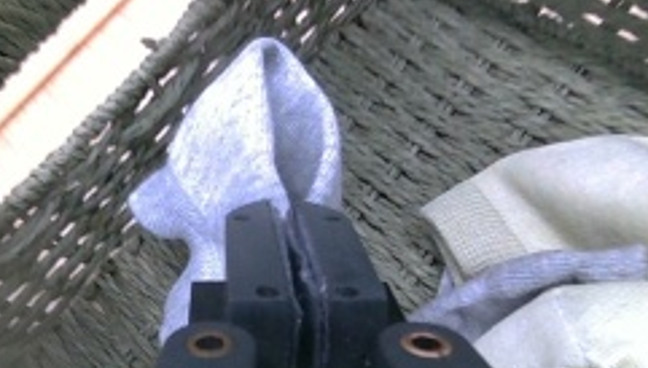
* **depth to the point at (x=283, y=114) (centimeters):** 14.5
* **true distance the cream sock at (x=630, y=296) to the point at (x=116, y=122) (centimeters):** 13.3
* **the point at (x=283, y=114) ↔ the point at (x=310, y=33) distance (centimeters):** 8.0
